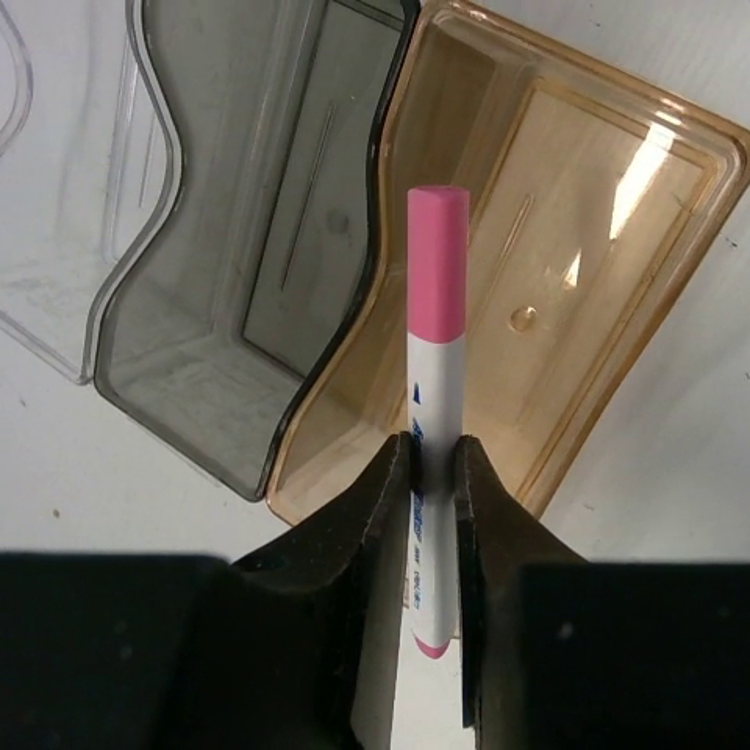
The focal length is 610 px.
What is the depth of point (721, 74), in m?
0.171
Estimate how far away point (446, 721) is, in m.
0.299
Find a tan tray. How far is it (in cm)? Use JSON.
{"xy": [603, 180], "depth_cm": 19.1}
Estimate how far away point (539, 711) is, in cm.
3.2
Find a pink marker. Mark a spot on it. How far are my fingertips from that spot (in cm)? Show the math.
Where the fingertips would meet: at (437, 452), depth ≈ 14.9 cm
Pink marker: at (436, 210), depth ≈ 11.7 cm
Ahead = object depth - fingertip depth = 11.7 - 14.9 = -3.2 cm
Right of the fingertips ≈ 0.1 cm
Down from the fingertips ≈ -5.0 cm
Distance = √(ahead² + right² + down²) = √((-3.2)² + 0.1² + (-5.0)²) = 5.9 cm
